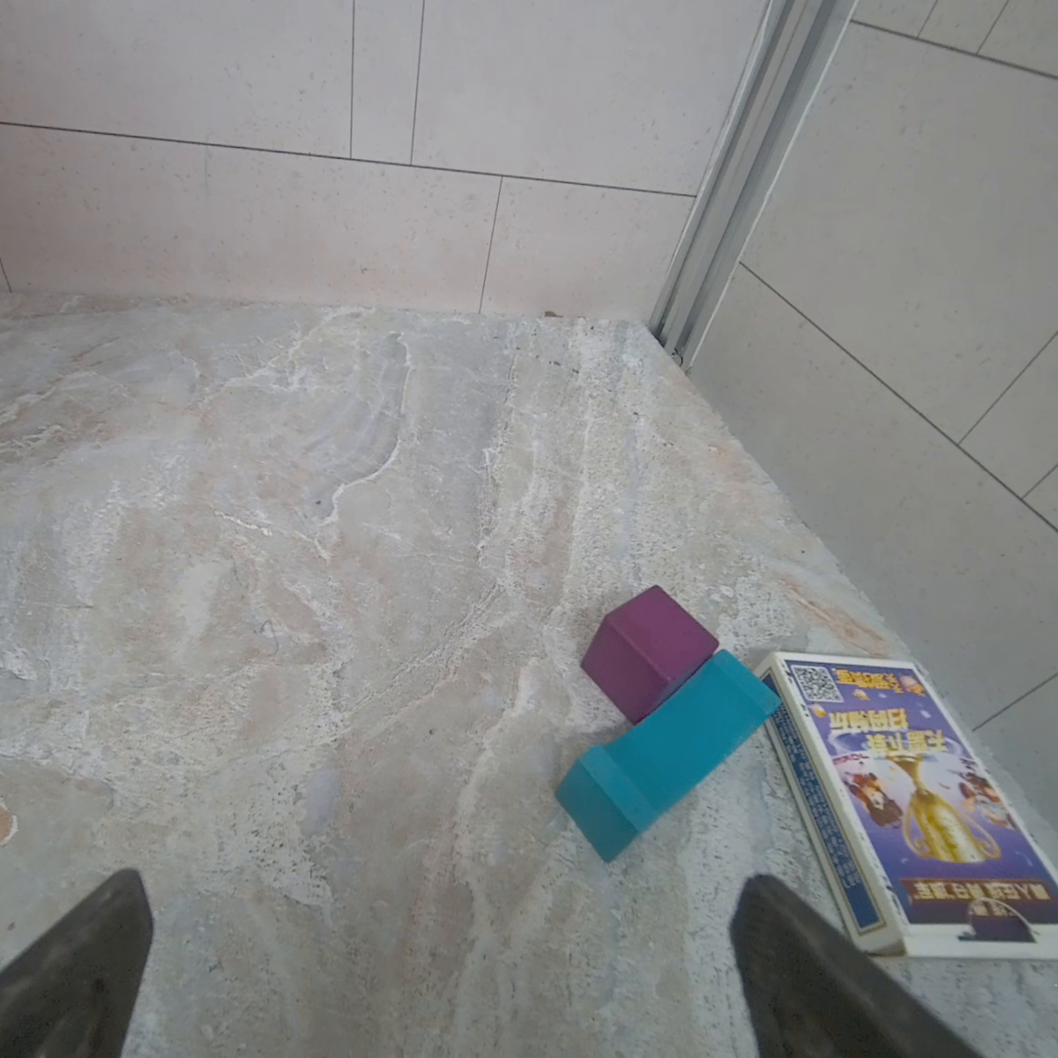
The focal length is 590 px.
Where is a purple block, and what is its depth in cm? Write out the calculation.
Position in the image: (653, 644)
Opposite edges: (602, 690), (685, 611)
Apparent size = sqrt((685 - 602)^2 + (690 - 611)^2) = 115 px
Physical size: about 4.1 cm
Depth = focal length * physical size / apparent size = 590 * 4.1 / 115 = 21.0 cm
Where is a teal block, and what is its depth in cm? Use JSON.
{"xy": [629, 780], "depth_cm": 18.2}
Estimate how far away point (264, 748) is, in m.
0.194
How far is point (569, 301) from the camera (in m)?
0.458
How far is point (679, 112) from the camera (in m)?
0.383
